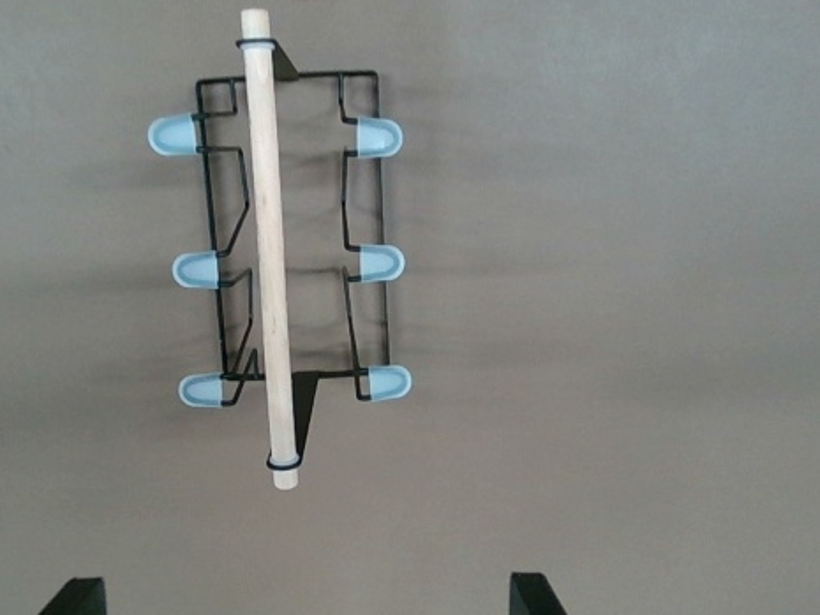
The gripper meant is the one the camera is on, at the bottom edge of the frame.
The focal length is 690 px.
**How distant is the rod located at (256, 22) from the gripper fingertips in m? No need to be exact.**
0.26

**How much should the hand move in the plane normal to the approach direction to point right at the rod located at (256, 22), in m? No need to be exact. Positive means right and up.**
[-0.04, 0.19]

